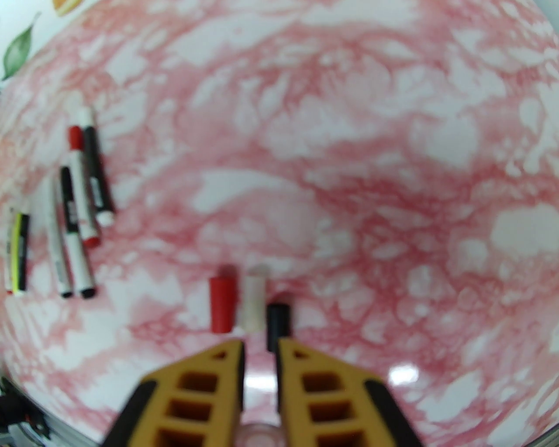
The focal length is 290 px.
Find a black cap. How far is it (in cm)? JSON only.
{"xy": [278, 320], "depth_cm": 17.0}
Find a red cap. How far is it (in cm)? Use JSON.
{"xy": [222, 305], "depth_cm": 18.1}
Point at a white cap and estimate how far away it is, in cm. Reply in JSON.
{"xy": [255, 303], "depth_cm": 17.8}
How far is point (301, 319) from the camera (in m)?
0.178
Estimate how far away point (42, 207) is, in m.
0.283
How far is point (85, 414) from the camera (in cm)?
22.4
